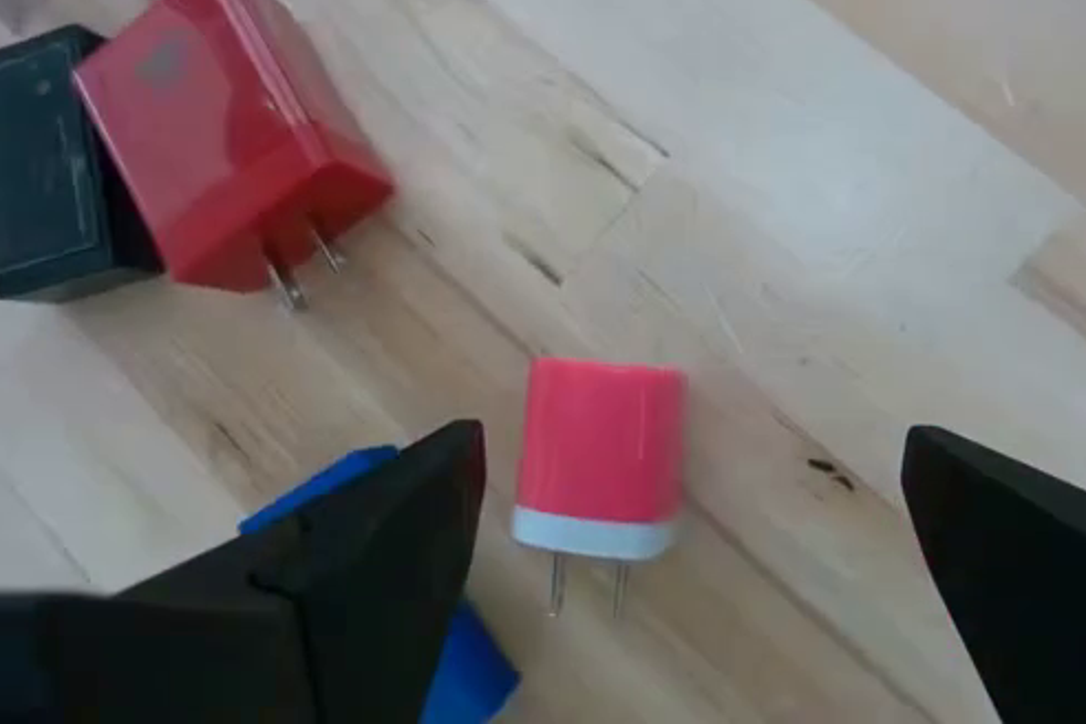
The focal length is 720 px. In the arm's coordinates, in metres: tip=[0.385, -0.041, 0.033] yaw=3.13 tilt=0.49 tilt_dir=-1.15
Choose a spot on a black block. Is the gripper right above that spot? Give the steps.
Black block: at (45, 157)
Spot straight below the gripper: (725, 435)
Error right in the image: about -0.162 m
Error up in the image: about 0.065 m
Image right, in the arm's axes = (cos(yaw), sin(yaw)) = (cos(3.13), sin(3.13)) = (-1.000, 0.012)
Image up, in the arm's axes = (-sin(yaw), cos(yaw)) = (-0.012, -1.000)
Move = error right * image right + error up * image up = -0.162 * (-1.000, 0.012) + 0.065 * (-0.012, -1.000) = (0.161, -0.067) m
New position = tip + move = (0.385, -0.041) + (0.161, -0.067) = (0.546, -0.108) m
Length of the move = sqrt(0.161^2 + (-0.067)^2) = 0.174 m
Lined up (within 0.02 m)? 0.174 >= 0.02, so no
